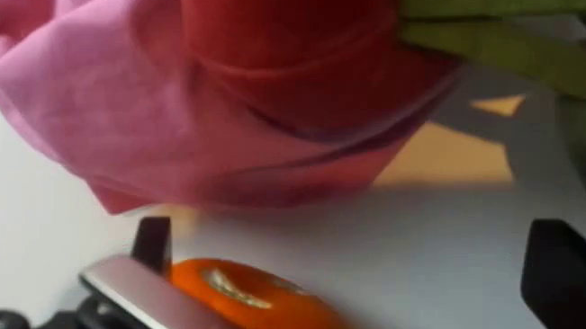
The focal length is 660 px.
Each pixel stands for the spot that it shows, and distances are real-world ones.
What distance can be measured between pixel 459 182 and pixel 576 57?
0.258ft

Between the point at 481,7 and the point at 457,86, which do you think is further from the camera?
the point at 457,86

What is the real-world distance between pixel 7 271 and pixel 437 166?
0.621 ft

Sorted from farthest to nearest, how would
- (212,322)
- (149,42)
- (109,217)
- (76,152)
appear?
(109,217) → (76,152) → (149,42) → (212,322)

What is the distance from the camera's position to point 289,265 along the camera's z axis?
0.241 m

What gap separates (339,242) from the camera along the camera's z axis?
0.772 ft

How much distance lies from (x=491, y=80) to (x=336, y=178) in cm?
5.9

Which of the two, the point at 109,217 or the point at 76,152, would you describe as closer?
the point at 76,152

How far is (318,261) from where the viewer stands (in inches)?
9.37

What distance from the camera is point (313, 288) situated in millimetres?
239

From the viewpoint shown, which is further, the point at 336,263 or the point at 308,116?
the point at 336,263

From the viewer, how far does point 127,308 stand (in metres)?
0.104

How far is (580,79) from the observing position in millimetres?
149

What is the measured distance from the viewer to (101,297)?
0.109m

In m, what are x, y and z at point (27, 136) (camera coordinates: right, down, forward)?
(-0.095, -0.010, 0.228)

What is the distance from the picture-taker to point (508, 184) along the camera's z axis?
0.712 feet

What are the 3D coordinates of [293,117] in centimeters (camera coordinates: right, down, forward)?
(0.0, -1.1, 16.0)

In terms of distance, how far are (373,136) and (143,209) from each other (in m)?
0.108

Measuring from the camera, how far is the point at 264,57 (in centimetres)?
14.3

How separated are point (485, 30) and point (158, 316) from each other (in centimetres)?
9.6

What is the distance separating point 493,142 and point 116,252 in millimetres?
149

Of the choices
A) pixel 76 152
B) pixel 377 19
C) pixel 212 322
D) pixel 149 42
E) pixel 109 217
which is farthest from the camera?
pixel 109 217

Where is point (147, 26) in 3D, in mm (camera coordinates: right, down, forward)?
(-37, -35, 164)
